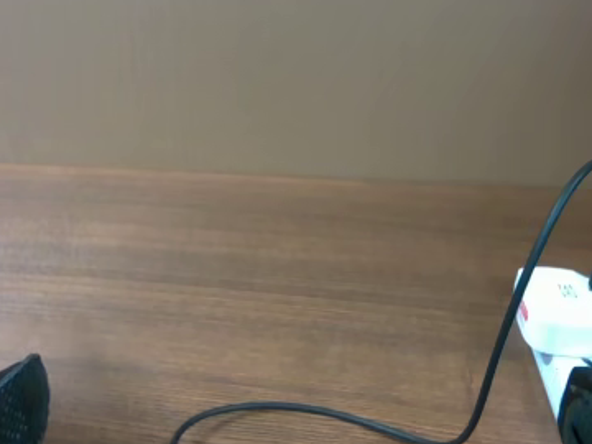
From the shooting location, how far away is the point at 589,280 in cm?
34.5

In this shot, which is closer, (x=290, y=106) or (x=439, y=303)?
(x=439, y=303)

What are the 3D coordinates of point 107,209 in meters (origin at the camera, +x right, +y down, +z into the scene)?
(-0.201, -0.014, 0.573)

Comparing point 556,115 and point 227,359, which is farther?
point 556,115

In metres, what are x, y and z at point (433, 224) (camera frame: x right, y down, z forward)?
(0.140, 0.002, 0.542)

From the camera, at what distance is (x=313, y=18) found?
55.8 cm

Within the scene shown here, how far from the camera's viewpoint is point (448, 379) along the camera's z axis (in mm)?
354

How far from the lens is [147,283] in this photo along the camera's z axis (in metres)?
0.452

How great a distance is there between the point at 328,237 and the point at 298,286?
0.285 feet

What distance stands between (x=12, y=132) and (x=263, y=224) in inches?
14.52

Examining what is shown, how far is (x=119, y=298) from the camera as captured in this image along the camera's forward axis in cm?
43.6

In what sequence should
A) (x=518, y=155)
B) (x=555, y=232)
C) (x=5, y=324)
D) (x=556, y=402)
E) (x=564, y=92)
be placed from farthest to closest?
1. (x=518, y=155)
2. (x=564, y=92)
3. (x=555, y=232)
4. (x=5, y=324)
5. (x=556, y=402)

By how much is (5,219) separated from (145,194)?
0.143 metres

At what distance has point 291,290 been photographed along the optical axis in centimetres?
44.3

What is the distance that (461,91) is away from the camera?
57.6cm

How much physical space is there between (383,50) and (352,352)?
0.339 meters

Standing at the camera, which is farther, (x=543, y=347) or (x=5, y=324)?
(x=5, y=324)

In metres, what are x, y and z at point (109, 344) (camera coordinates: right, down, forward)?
(-0.133, 0.087, 0.386)

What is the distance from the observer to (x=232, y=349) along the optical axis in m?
0.381

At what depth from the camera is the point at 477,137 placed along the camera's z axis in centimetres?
60.0

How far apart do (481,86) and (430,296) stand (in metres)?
0.266

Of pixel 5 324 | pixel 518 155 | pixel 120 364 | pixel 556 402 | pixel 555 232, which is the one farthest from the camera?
pixel 518 155

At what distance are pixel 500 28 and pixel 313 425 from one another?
1.436 feet
